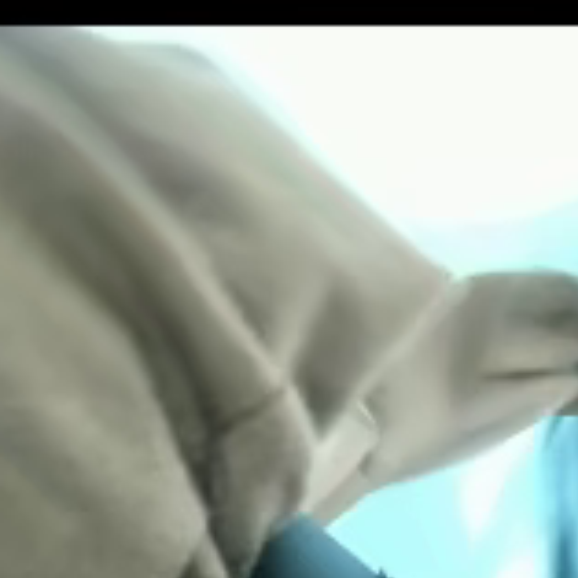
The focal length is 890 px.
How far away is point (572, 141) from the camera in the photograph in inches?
29.30

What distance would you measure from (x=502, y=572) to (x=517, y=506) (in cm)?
5.2

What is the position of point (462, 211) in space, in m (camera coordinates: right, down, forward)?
(0.115, -0.051, 0.608)

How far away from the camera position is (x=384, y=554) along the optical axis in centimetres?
54.3

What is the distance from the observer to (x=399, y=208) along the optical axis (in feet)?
1.808

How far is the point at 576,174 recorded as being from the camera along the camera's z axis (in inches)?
29.45

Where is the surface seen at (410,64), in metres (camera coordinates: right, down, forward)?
(0.074, -0.138, 0.564)

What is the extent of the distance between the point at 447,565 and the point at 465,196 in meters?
0.248

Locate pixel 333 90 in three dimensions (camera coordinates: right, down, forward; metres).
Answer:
(0.024, -0.110, 0.502)

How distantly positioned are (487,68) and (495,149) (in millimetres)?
56

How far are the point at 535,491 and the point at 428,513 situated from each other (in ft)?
0.509

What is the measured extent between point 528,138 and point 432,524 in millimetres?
298

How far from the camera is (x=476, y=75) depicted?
629mm

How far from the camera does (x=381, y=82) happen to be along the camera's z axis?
1.767 ft

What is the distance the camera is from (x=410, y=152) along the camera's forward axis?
22.17 inches

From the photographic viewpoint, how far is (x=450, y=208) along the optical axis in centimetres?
59.8

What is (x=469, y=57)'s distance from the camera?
2.041 feet
